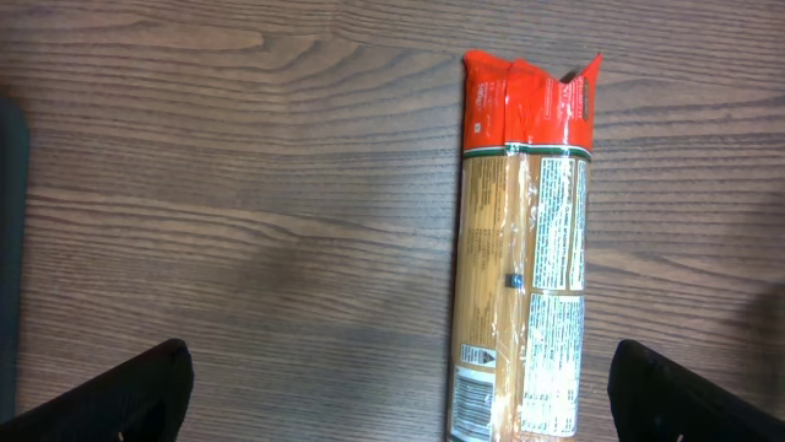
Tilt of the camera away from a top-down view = 1 degree
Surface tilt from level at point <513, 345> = 12 degrees
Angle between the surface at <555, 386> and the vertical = 81 degrees
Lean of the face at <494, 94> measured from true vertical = 58 degrees
